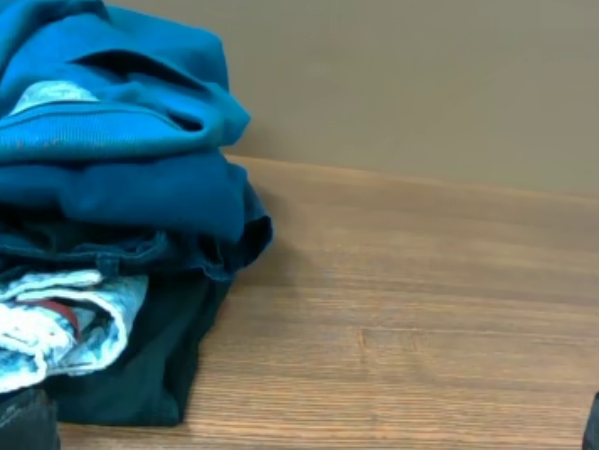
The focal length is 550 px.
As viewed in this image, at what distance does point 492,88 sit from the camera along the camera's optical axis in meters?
0.585

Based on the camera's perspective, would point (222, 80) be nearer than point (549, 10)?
Yes

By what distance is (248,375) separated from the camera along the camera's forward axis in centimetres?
33.6

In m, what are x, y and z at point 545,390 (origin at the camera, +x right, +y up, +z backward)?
(0.165, -0.110, -0.355)

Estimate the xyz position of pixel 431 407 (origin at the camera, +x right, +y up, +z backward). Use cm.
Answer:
(8.2, -11.2, -33.2)

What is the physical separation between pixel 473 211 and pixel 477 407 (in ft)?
0.925

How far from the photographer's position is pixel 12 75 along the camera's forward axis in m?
0.308

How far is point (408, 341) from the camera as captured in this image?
38.1cm

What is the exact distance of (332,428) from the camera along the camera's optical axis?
0.308 metres

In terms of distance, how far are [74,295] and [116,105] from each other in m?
0.104

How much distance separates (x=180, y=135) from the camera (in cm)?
29.3

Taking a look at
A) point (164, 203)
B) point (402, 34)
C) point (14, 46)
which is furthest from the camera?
point (402, 34)

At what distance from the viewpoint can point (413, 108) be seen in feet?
1.958

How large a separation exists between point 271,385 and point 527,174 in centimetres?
45.1

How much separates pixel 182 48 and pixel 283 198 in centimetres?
19.3

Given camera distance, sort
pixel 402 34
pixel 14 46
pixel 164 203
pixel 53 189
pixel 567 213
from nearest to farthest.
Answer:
pixel 53 189 → pixel 164 203 → pixel 14 46 → pixel 402 34 → pixel 567 213

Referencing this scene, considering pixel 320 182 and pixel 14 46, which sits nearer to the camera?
pixel 14 46

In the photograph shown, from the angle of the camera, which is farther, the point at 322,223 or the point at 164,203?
the point at 322,223

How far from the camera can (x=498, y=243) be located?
0.519m

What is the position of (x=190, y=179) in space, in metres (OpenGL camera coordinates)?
(-0.058, 0.025, -0.299)

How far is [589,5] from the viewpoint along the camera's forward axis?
53.9cm

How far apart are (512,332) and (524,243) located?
0.149 m

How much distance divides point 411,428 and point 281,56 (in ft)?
1.296
